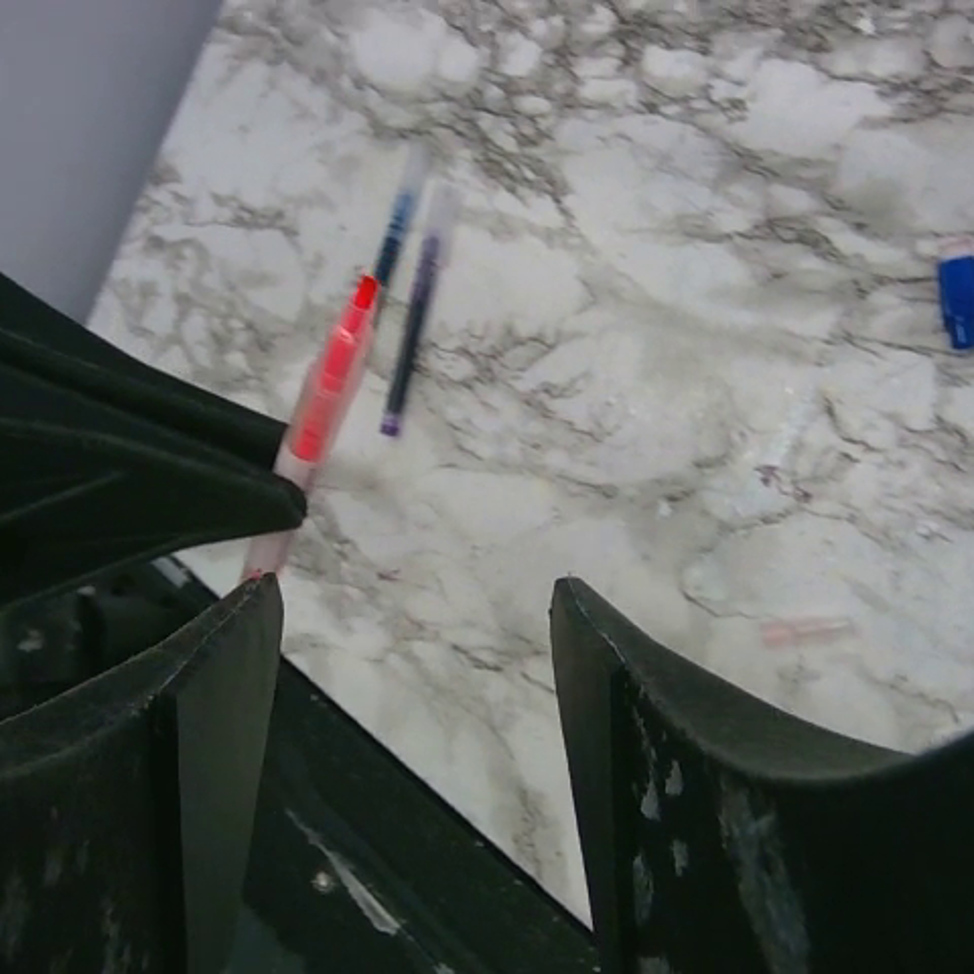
| the blue cap located at (958,272) depth along approach from the fingertips (centimetres) | 17 |
| the blue pen located at (419,161) depth along approach from the fingertips (centimetres) | 36 |
| the blue cap located at (958,272) horizontal side vs hand | right |
